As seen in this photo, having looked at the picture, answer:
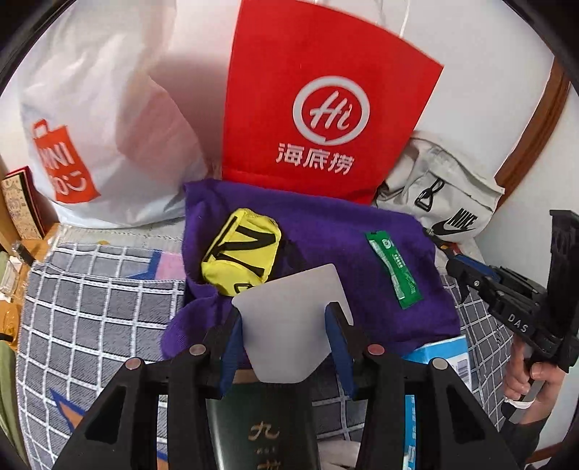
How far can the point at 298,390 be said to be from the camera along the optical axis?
0.138 meters

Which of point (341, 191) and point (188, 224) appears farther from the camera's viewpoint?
point (341, 191)

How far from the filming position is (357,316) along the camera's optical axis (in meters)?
0.242

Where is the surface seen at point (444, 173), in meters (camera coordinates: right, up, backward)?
(0.253, 0.125, -0.275)

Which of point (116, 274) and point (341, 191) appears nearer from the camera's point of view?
point (116, 274)

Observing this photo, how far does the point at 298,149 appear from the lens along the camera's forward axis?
0.790 feet

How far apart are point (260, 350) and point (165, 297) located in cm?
15.2

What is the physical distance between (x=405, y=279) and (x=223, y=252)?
251mm

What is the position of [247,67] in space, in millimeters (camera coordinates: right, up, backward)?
(-37, 175, -156)

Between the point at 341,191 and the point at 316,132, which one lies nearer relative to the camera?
the point at 316,132

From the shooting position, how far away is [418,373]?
0.209ft

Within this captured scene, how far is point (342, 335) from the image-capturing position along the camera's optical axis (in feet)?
0.282

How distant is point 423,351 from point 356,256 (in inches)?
6.15

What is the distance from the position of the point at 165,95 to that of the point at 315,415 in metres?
0.347

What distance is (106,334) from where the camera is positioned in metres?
0.164

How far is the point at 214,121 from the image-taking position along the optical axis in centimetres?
28.5

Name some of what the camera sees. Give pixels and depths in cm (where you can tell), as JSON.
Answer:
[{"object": "red paper bag", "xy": [325, 108], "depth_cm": 19.6}, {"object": "white plastic shopping bag", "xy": [90, 126]}, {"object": "purple towel", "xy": [325, 253], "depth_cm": 28.5}, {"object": "green packet", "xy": [394, 274], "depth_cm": 28.8}, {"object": "white foam block", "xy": [293, 300], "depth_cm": 11.2}]

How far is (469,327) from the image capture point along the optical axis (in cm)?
26.6
